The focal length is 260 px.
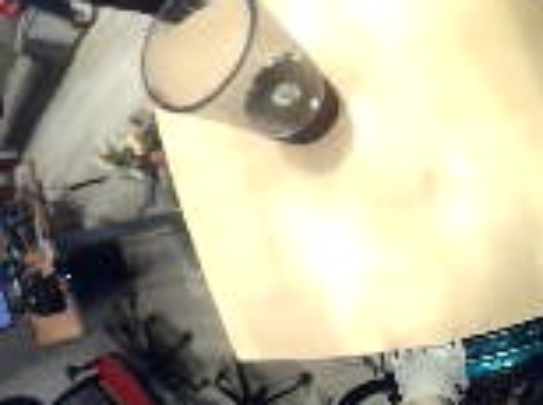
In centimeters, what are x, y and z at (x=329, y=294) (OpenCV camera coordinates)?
(9.9, 15.5, 42.4)

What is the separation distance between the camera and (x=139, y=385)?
4.033ft

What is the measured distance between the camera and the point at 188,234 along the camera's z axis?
1526 mm

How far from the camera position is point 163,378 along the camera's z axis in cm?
174.7

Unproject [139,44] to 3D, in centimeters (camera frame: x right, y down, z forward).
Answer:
(-89.2, -109.4, 153.8)

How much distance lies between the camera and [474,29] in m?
0.285

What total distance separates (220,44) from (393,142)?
26.5 cm

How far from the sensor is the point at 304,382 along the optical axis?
1274mm

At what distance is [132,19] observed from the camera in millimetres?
1556

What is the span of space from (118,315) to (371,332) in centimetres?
232.2

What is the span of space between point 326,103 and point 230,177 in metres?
0.225

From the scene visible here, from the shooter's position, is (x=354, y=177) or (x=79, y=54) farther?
(x=79, y=54)

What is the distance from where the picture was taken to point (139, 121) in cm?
158.9

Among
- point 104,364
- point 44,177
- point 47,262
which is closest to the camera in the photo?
point 47,262

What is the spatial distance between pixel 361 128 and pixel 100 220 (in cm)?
217.4

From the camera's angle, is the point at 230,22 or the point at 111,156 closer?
the point at 230,22

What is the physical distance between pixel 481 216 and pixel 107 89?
7.345 ft

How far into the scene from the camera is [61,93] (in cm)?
205.2

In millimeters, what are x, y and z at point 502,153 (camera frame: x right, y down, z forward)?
(322, -76, 292)

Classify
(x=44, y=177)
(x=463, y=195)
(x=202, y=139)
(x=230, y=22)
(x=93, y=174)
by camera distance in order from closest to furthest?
(x=230, y=22)
(x=463, y=195)
(x=202, y=139)
(x=93, y=174)
(x=44, y=177)

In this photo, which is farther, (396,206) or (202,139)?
(202,139)

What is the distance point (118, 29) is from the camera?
163.1 cm

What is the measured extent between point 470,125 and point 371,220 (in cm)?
20.2
